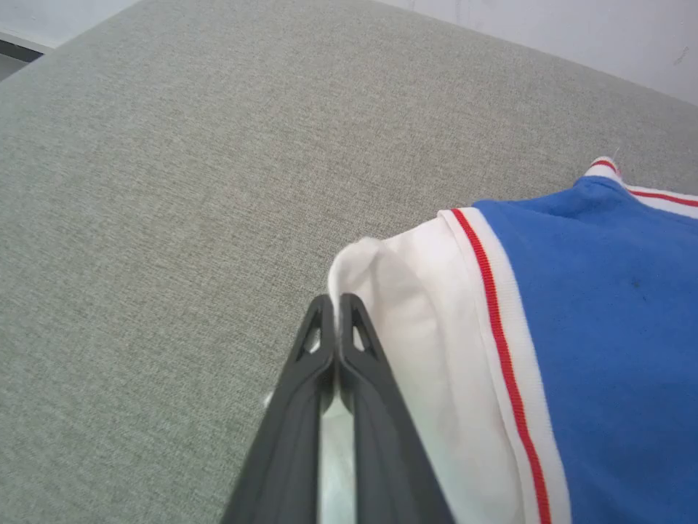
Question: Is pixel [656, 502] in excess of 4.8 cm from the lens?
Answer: yes

